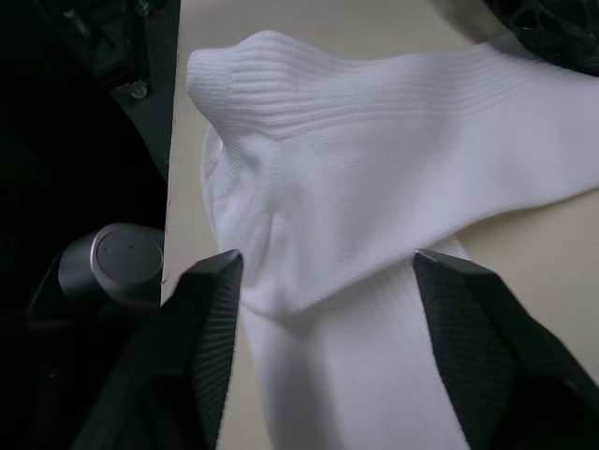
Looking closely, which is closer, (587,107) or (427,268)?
(427,268)

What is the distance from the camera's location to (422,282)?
0.339 ft

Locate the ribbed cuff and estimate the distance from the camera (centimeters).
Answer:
(271, 84), 12.7 centimeters

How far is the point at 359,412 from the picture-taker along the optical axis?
0.105m

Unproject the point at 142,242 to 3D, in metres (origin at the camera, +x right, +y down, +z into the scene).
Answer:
(-0.144, 0.017, 0.338)

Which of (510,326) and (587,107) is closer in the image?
(510,326)

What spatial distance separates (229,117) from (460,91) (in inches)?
3.72

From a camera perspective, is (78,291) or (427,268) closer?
(427,268)

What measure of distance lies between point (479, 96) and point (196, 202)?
128 millimetres

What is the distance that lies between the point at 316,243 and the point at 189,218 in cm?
6.3

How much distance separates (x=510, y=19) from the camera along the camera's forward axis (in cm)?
15.7

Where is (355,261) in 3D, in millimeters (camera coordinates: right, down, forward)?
(19, 12, 122)

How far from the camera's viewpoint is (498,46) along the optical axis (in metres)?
0.160

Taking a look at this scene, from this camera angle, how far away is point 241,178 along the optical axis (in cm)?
14.6

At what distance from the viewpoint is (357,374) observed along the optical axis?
11.0 centimetres

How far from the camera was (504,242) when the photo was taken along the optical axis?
116mm

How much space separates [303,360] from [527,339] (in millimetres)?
71

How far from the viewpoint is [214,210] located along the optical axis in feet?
0.514
